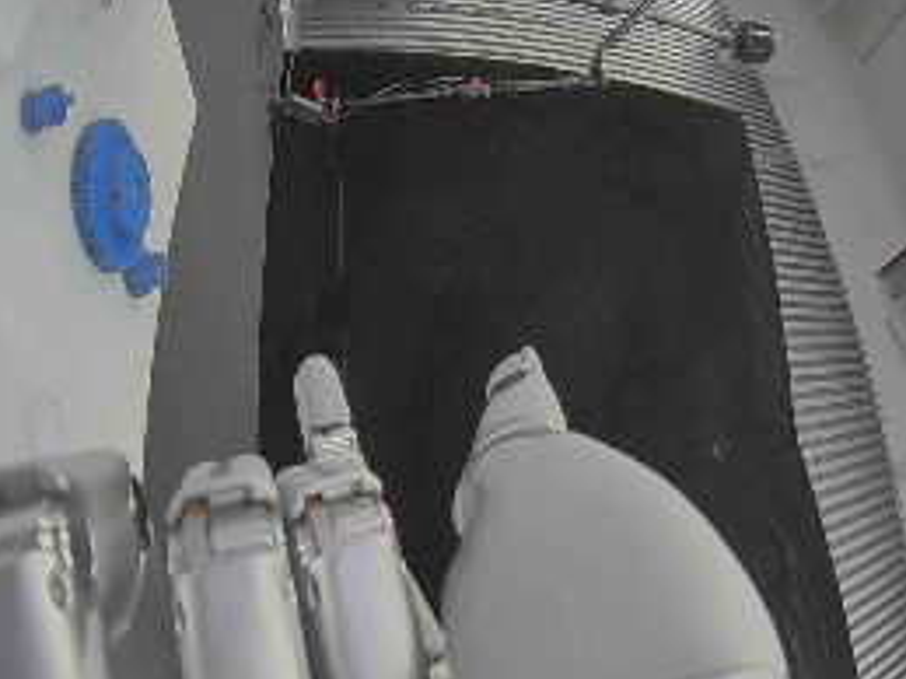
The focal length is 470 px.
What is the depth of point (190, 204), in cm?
31.4
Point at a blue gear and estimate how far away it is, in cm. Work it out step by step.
Location: (106, 176)
Endpoints: (111, 120), (111, 271)
Size in pixels = 271 - 120 = 151 px
Actual size: about 5.9 cm
Depth = focal length * actual size / size in pixels = 470 * 5.9 / 151 = 18.4 cm
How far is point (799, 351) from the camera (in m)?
1.220
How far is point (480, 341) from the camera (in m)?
0.922
